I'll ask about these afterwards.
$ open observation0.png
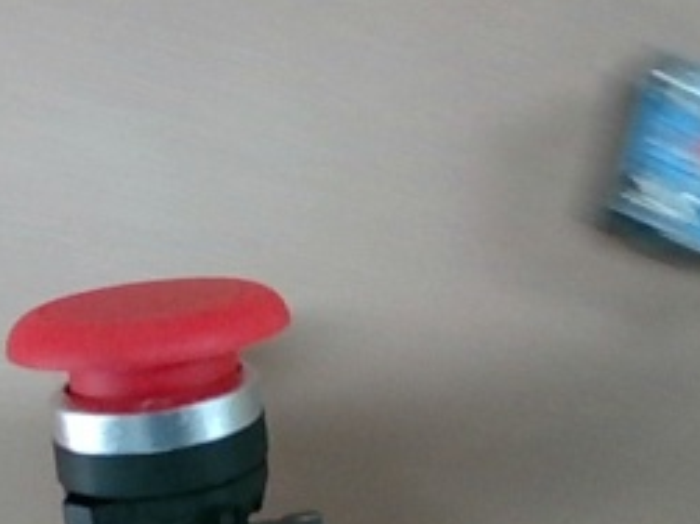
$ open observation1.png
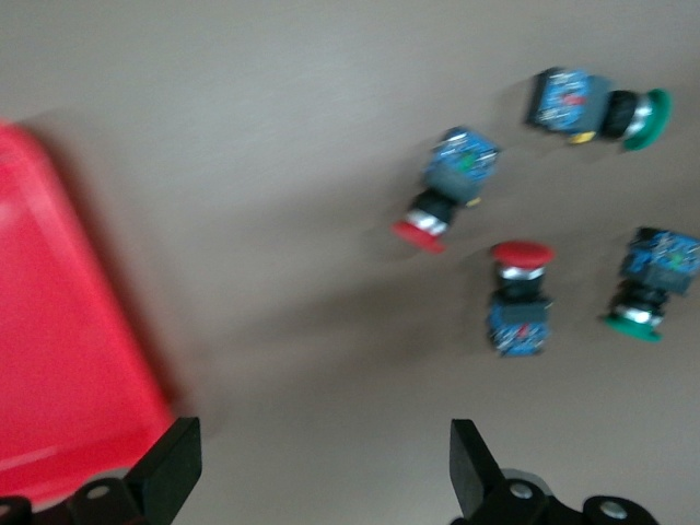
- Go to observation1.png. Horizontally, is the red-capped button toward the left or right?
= right
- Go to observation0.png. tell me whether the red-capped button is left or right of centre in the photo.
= left
